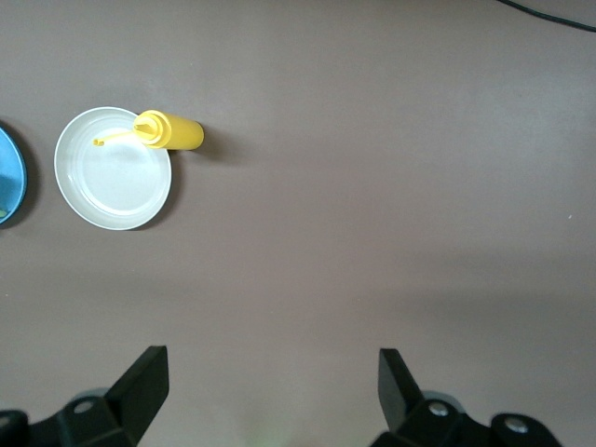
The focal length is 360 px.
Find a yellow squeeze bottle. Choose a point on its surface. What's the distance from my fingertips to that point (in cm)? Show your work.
Where the fingertips would meet: at (276, 356), depth ~ 16.4 cm
Yellow squeeze bottle: at (158, 129), depth ~ 44.2 cm
Forward = object depth - fingertip depth = 44.2 - 16.4 = 27.8 cm
Right of the fingertips ~ -16.4 cm
Down from the fingertips ~ -17.7 cm
Total distance = sqrt(forward**2 + right**2 + down**2) = sqrt(27.8**2 + (-16.4)**2 + (-17.7)**2) = 36.8 cm
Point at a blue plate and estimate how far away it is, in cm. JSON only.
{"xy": [13, 174], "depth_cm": 61.6}
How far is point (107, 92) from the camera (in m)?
0.59
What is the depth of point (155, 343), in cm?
66.4
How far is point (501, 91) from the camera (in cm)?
54.3
